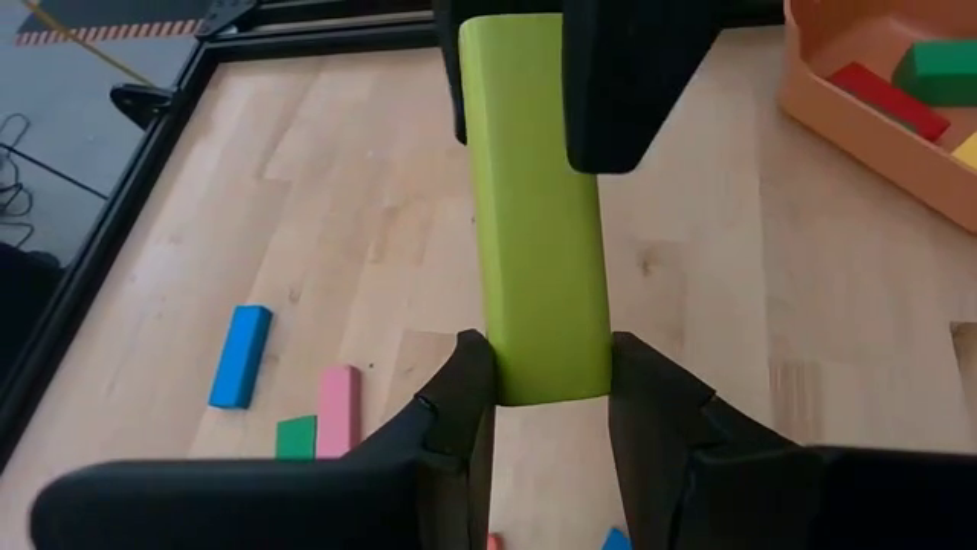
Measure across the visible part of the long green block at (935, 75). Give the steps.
True size: about 4.1 cm
Edge pixels: (935, 42), (935, 106)
Size in the image = 106 - 42 = 64 px
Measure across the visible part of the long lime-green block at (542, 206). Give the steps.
True size: about 2.4 cm
Edge pixels: (476, 213), (598, 201)
Size in the image = sqrt((598 - 476)^2 + (213 - 201)^2) = 123 px
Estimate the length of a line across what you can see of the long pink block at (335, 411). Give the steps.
True size: about 2.6 cm
Edge pixels: (319, 411), (359, 411)
Size in the image = 359 - 319 = 40 px
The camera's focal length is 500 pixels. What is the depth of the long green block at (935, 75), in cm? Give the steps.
Distance from the camera = focal length * true size / size in the image = 500 * 4.1 / 64 = 32.0 cm
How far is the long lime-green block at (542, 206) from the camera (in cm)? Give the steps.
Distance from the camera = focal length * true size / size in the image = 500 * 2.4 / 123 = 9.8 cm
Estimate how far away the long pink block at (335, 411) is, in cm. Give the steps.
Distance from the camera = focal length * true size / size in the image = 500 * 2.6 / 40 = 32.5 cm
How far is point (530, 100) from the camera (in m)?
0.097
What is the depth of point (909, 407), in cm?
26.7
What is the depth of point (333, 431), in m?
0.316
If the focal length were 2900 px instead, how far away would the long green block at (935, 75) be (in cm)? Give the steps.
Distance from the camera = focal length * true size / size in the image = 2900 * 4.1 / 64 = 185.8 cm
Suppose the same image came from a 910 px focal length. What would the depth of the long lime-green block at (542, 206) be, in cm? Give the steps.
Distance from the camera = focal length * true size / size in the image = 910 * 2.4 / 123 = 17.8 cm
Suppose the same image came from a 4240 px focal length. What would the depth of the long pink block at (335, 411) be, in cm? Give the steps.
Distance from the camera = focal length * true size / size in the image = 4240 * 2.6 / 40 = 275.6 cm
